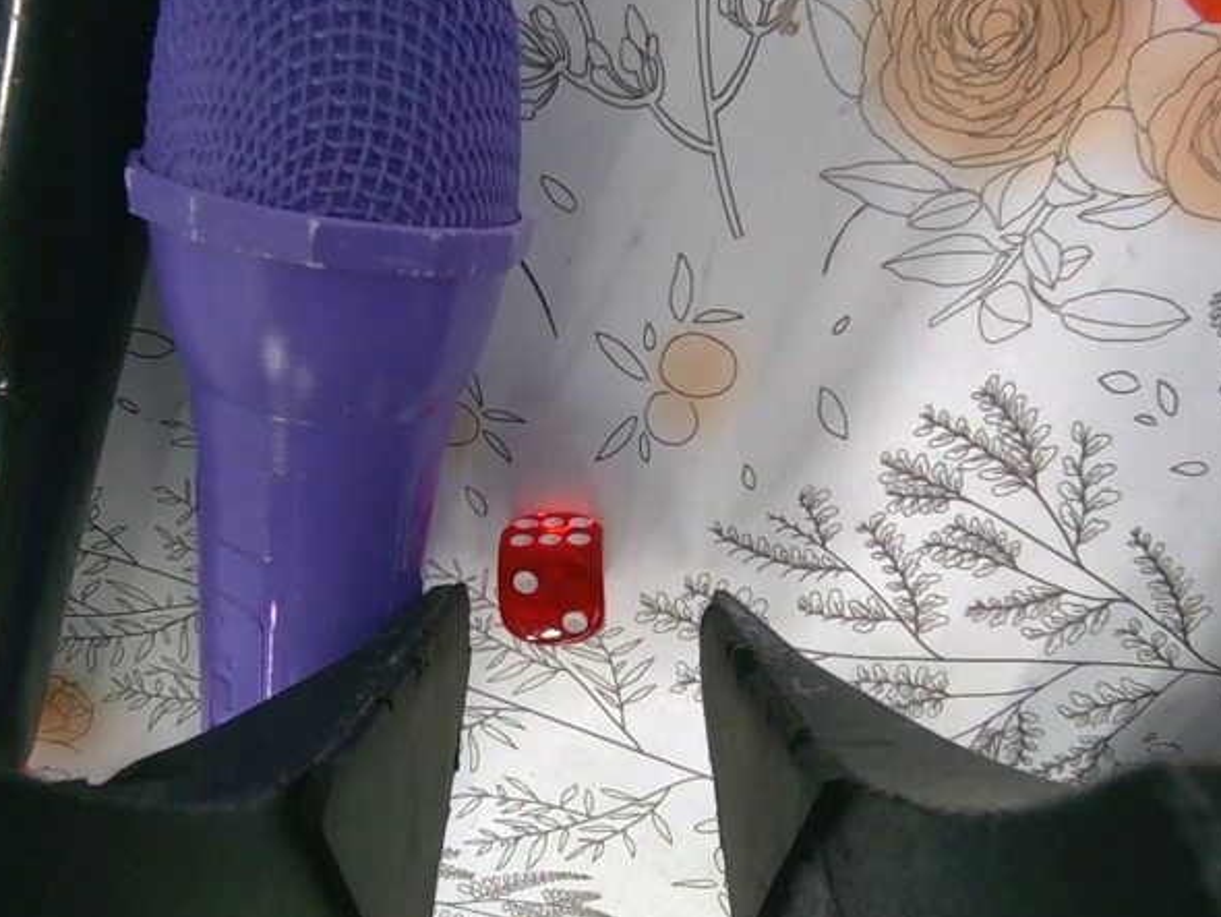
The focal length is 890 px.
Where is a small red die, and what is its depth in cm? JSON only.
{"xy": [553, 576], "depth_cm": 14.6}
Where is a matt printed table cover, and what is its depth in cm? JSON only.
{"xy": [996, 671], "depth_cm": 16.8}
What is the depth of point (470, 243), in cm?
10.4
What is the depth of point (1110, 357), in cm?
14.5
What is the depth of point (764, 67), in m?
0.13
